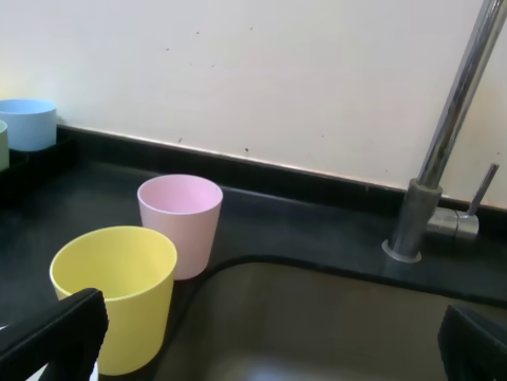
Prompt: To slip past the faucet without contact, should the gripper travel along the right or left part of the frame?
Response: left

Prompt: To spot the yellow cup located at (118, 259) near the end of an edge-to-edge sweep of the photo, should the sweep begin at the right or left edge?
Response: right

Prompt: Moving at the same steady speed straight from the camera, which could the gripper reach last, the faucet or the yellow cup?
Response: the faucet

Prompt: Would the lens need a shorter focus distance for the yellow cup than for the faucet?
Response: yes

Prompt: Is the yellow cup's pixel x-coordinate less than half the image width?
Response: yes

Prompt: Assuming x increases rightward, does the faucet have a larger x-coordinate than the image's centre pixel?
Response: yes

